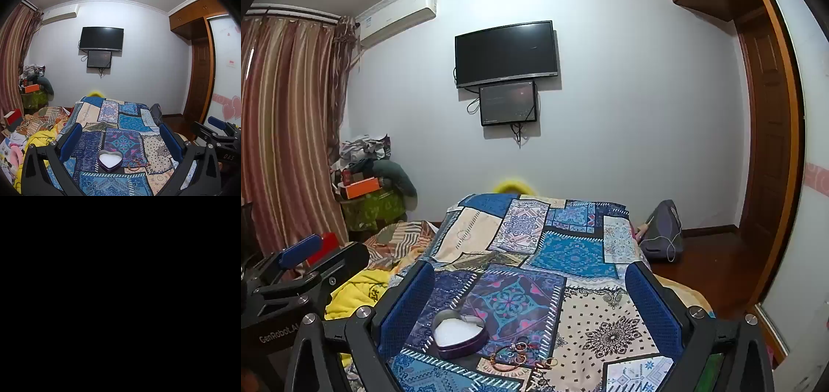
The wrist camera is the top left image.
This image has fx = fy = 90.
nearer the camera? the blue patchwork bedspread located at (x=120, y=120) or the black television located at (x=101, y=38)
blue patchwork bedspread
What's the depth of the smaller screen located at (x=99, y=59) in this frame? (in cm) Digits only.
139.8
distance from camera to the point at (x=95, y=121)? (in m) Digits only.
0.698
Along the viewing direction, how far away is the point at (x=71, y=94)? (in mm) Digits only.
1546
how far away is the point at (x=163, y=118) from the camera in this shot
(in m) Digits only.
1.980
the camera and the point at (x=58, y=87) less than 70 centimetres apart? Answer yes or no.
no
